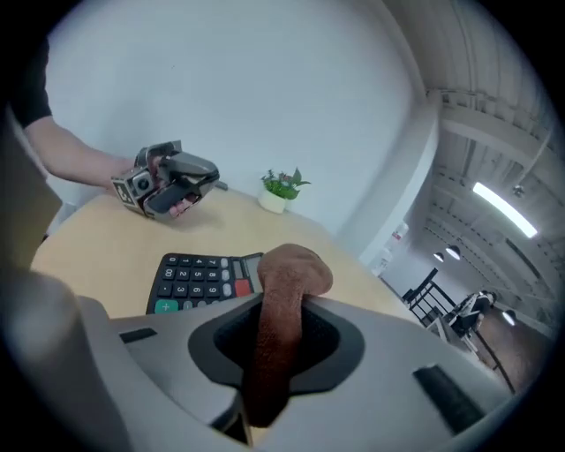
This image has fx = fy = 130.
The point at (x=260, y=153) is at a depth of 23 in.
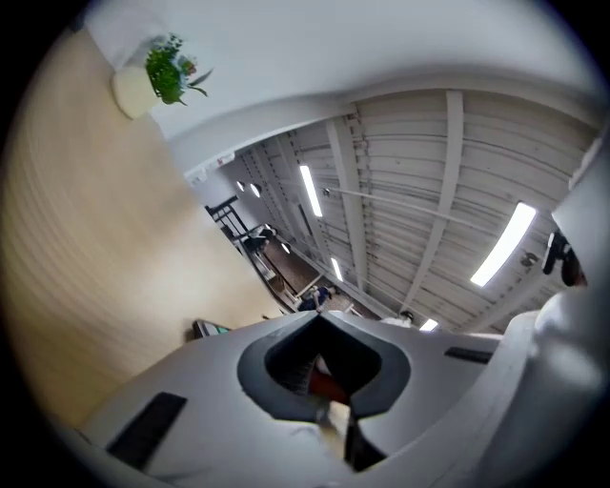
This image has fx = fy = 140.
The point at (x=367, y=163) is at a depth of 85 in.
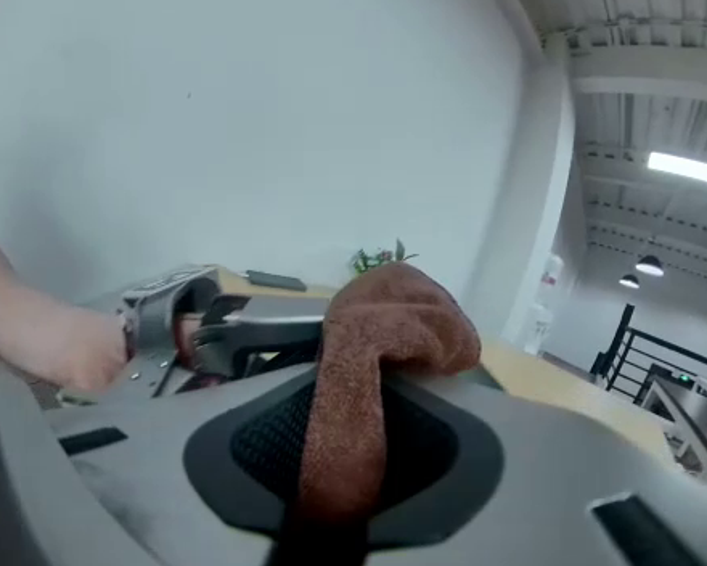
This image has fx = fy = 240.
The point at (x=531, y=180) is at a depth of 47 in.
